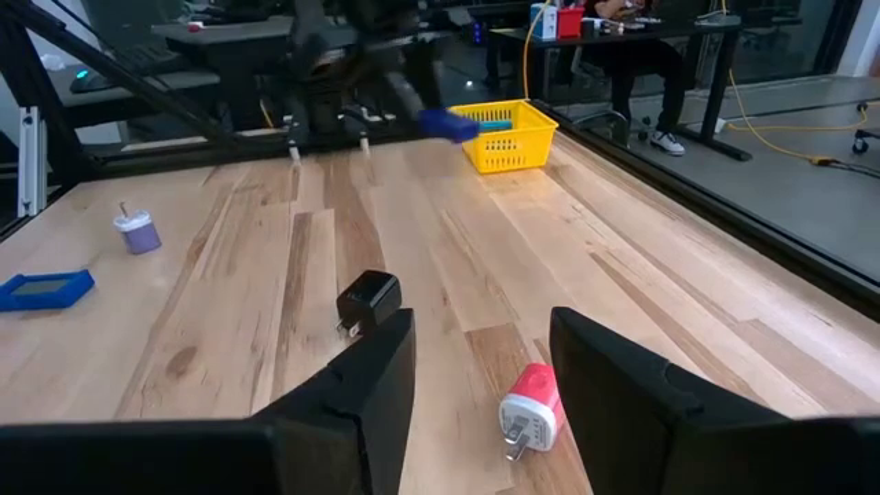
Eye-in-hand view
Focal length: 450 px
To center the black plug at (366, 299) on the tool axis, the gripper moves 67 millimetres left and 87 millimetres down.
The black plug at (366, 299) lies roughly 214 millimetres from the fingertips.
